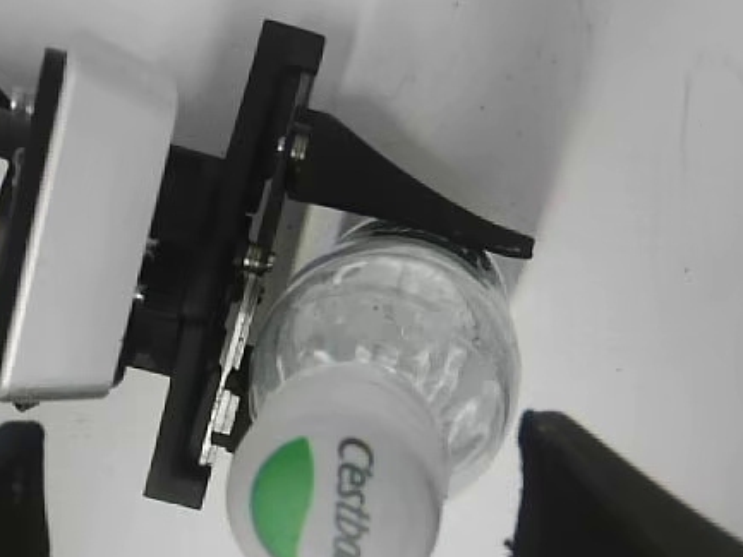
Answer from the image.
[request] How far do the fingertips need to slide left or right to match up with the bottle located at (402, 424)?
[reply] 1.8 cm to the right or so.
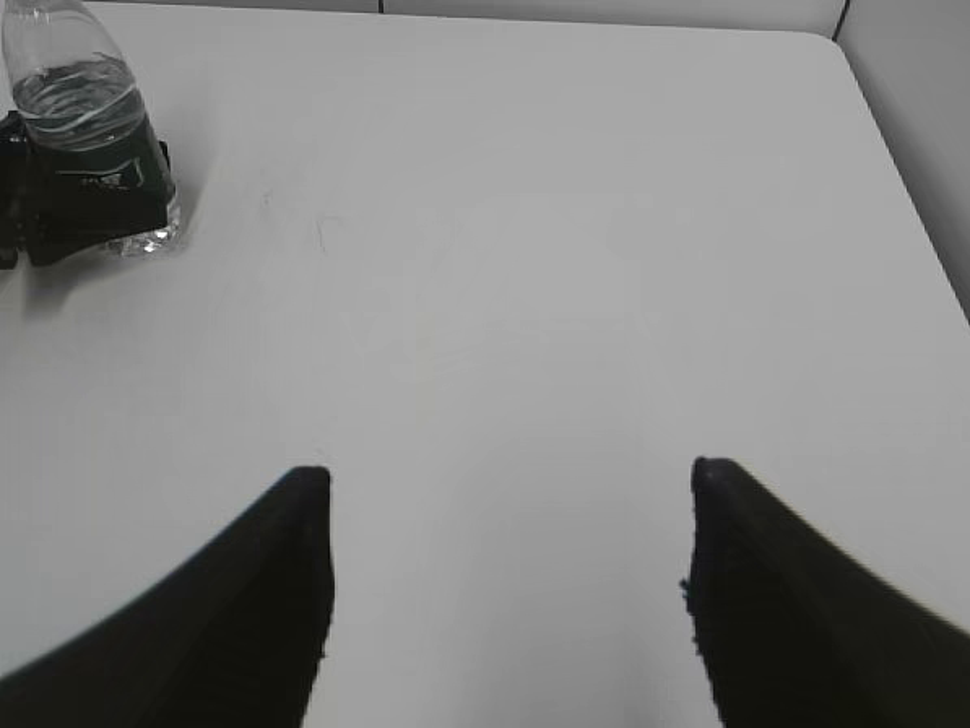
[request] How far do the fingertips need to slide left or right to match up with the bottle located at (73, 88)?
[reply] 21.8 cm to the left or so.
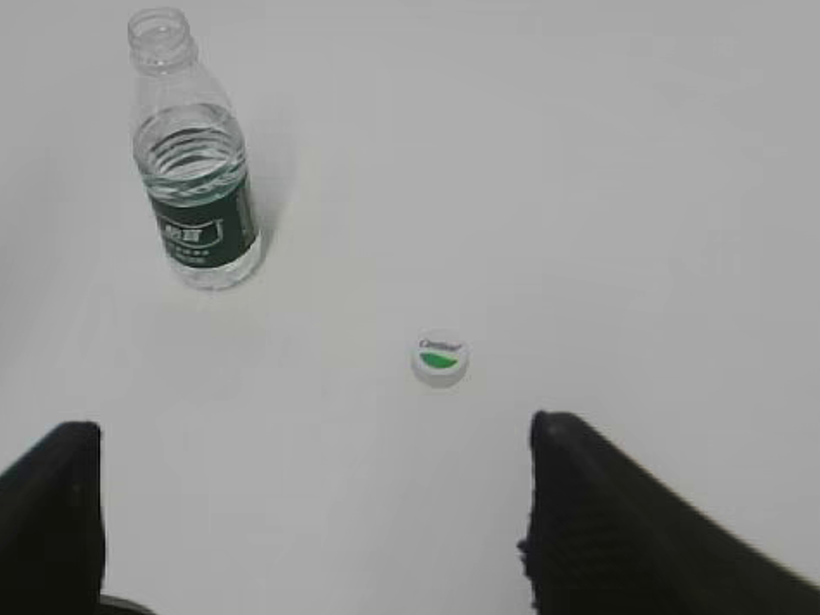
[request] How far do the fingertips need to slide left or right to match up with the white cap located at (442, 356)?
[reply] 7.7 cm to the right or so.
